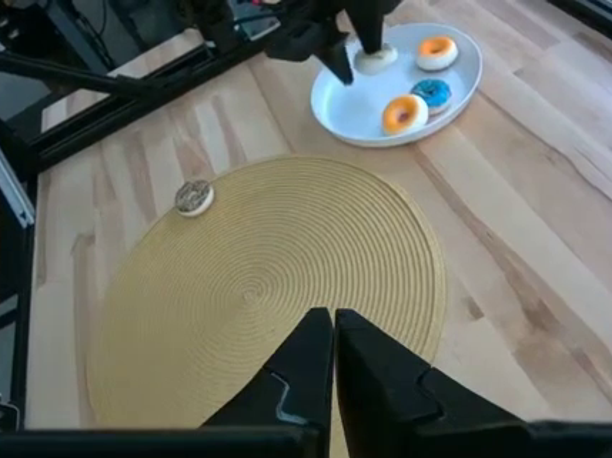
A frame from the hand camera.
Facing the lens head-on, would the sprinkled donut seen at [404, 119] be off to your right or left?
left
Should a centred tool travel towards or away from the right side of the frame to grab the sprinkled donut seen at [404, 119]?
towards
